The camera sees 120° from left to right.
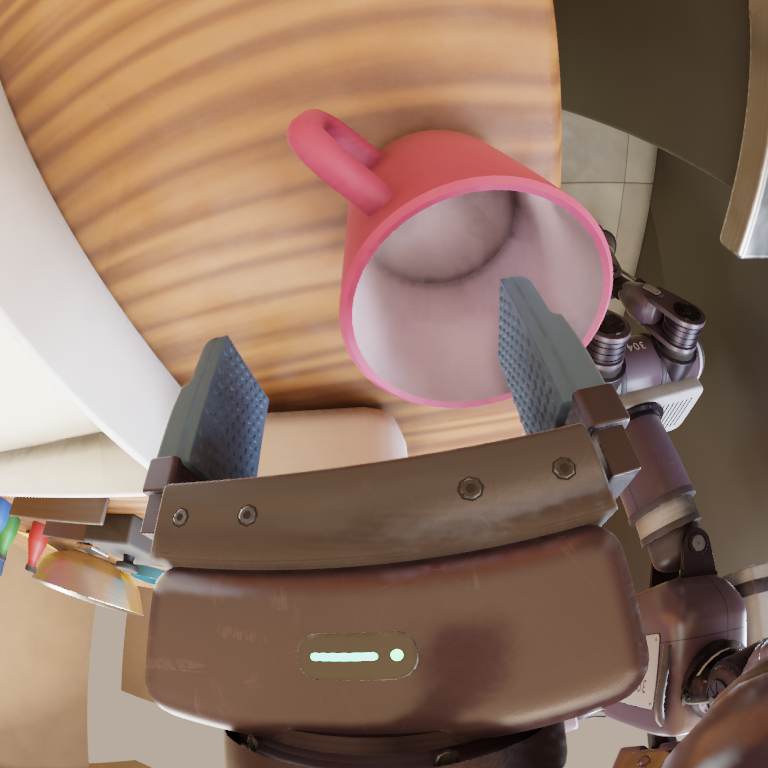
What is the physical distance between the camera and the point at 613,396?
72 millimetres

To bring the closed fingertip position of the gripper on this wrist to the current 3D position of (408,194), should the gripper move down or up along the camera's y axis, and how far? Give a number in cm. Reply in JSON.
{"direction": "up", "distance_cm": 3.5}

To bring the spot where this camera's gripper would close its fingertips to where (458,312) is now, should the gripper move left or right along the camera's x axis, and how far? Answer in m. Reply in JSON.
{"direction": "right", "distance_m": 0.043}

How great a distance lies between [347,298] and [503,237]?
0.392 feet

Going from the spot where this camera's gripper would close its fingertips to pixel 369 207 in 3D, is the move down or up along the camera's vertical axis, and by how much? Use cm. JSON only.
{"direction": "up", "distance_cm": 3.5}

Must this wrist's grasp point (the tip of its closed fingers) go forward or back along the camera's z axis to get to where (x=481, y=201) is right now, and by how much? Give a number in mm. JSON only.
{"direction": "forward", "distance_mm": 32}

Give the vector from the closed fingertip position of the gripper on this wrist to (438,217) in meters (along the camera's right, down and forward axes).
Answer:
(0.033, -0.070, 0.039)

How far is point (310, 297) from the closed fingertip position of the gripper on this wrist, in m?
0.09

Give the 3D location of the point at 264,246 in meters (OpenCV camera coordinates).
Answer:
(-0.064, -0.074, 0.180)

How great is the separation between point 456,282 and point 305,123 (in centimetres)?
13.2

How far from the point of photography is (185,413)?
9.8 cm

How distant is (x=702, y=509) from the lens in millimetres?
826

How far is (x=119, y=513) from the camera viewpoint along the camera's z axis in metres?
0.46

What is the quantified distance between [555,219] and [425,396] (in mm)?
88

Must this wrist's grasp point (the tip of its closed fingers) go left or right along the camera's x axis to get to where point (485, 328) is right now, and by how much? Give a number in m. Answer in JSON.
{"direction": "right", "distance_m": 0.054}

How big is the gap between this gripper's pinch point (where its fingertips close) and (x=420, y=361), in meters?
0.03

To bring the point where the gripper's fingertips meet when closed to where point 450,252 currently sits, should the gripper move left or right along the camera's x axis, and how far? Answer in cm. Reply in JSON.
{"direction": "right", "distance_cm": 4.1}

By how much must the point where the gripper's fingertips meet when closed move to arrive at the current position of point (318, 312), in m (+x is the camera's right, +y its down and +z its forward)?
(-0.034, -0.029, 0.086)

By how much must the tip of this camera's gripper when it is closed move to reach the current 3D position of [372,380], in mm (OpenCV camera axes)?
(1, 13, 0)

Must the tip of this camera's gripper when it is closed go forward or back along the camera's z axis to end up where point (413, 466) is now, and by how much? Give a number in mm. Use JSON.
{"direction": "back", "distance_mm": 64}
